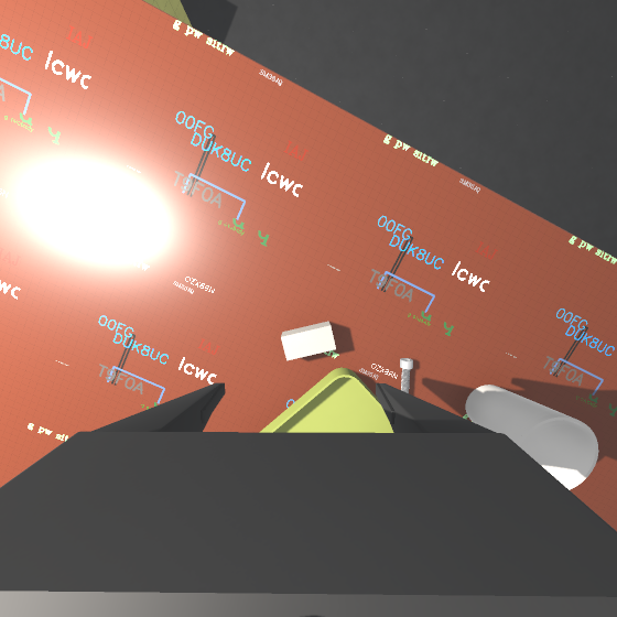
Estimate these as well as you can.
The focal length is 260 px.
From where this photo was taken, how far away is the spot at (x=164, y=97)?
A) 7 in
B) 11 in
Answer: B
Can you tell how far the spot at (x=358, y=213) is from the camera?
A) 12 in
B) 17 in
Answer: A
Camera-to-bolt at (x=406, y=372) range?
A) 13 in
B) 20 in
Answer: A
Are the camera and the block at (x=307, y=341) more than 6 in apart?
A) Yes
B) No
Answer: A
hey which is further back, the cup at (x=545, y=443) or the spot at (x=520, y=118)
A) the cup at (x=545, y=443)
B) the spot at (x=520, y=118)
Answer: B
Straight-line distance, the block at (x=307, y=341) to the cup at (x=545, y=443)?
A) 2 in
B) 6 in
C) 11 in
D) 3 in
Answer: C
